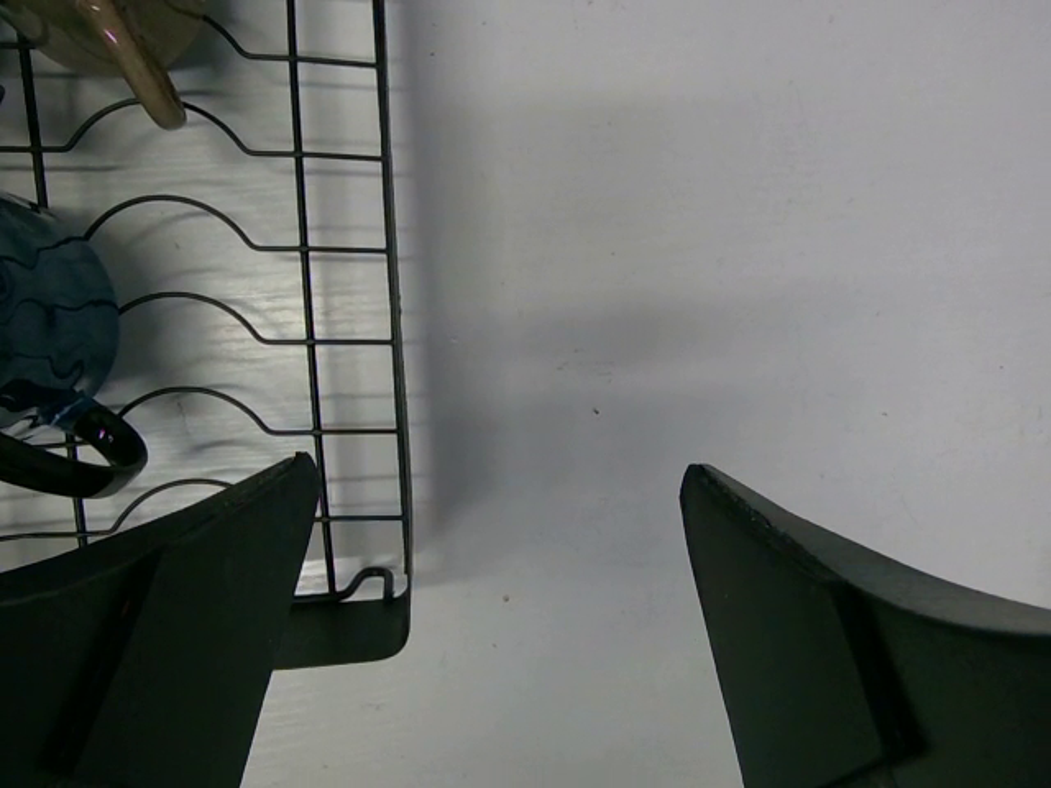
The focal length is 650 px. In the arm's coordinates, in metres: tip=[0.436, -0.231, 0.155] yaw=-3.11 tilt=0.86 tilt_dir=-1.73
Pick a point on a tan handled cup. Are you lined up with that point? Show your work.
Tan handled cup: pixel (133, 40)
Where the gripper would land if it went straight down: (447, 424)
Offset right in the image ≈ -0.103 m
Offset up in the image ≈ 0.126 m
Image right, in the arm's axes = (cos(yaw), sin(yaw)) = (cos(-3.11), sin(-3.11)) = (-1.000, -0.032)
Image up, in the arm's axes = (-sin(yaw), cos(yaw)) = (0.032, -1.000)
Move = offset right × image right + offset up × image up = -0.103 × (-1.000, -0.032) + 0.126 × (0.032, -1.000) = (0.107, -0.123) m
Goal = tip + move = (0.436, -0.231) + (0.107, -0.123) = (0.543, -0.354) m
Distance to move = √(0.107² + (-0.123)²) = 0.163 m
Lined up (within 0.02 m)? 0.163 ≥ 0.02, so no
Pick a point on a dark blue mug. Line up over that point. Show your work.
Dark blue mug: pixel (59, 327)
Where the gripper would land if it went straight down: (447, 424)
Offset right in the image ≈ -0.127 m
Offset up in the image ≈ 0.037 m
Image right, in the arm's axes = (cos(yaw), sin(yaw)) = (cos(-3.11), sin(-3.11)) = (-1.000, -0.032)
Image up, in the arm's axes = (-sin(yaw), cos(yaw)) = (0.032, -1.000)
Move = offset right × image right + offset up × image up = -0.127 × (-1.000, -0.032) + 0.037 × (0.032, -1.000) = (0.128, -0.033) m
Goal = tip + move = (0.436, -0.231) + (0.128, -0.033) = (0.564, -0.264) m
Distance to move = √(0.128² + (-0.033)²) = 0.132 m
Lined up before the move (within 0.02 m)? 0.132 ≥ 0.02, so no
